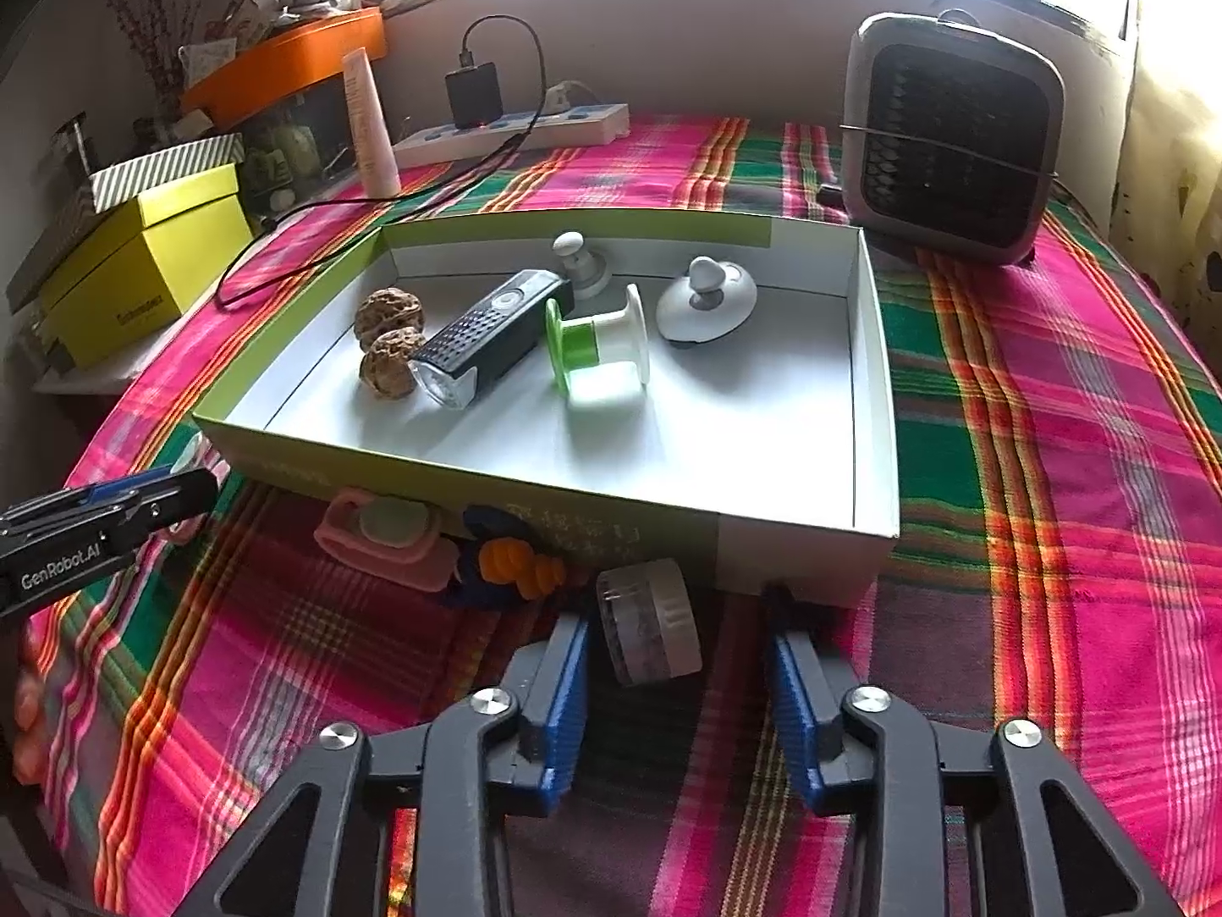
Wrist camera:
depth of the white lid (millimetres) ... 105
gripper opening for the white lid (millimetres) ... 19
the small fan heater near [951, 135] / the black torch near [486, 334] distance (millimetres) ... 235
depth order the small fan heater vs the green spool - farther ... small fan heater
